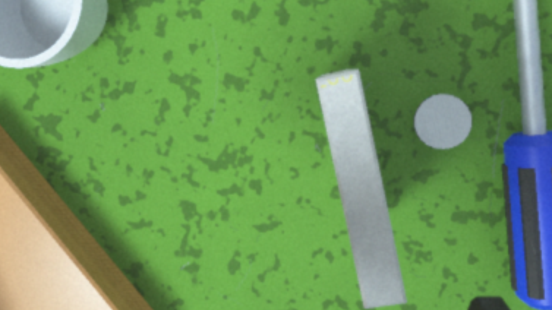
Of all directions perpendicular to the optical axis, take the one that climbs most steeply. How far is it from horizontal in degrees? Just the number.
10
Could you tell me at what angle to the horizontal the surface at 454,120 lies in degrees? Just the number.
0
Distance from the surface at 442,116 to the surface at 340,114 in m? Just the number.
0.088
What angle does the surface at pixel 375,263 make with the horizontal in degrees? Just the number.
0
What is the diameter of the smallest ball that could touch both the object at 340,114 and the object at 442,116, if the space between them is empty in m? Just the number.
0.019
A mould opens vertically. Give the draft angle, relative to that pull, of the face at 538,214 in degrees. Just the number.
83
